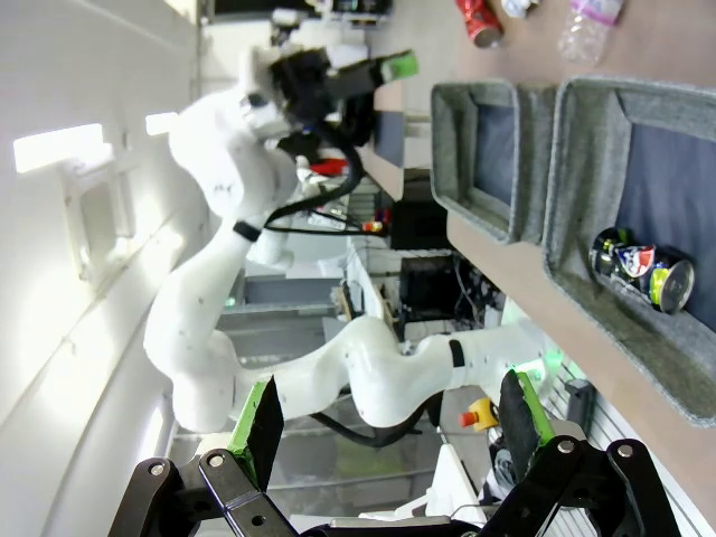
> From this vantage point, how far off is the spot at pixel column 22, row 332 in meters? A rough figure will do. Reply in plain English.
Estimated at 1.6 m.
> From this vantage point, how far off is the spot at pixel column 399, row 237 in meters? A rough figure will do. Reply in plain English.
Estimated at 1.8 m.
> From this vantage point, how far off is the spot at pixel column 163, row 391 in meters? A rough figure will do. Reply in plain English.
Estimated at 3.5 m.
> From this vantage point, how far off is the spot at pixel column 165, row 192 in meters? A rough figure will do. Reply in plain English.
Estimated at 3.9 m.
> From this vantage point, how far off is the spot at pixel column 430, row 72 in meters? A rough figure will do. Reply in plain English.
Estimated at 3.1 m.
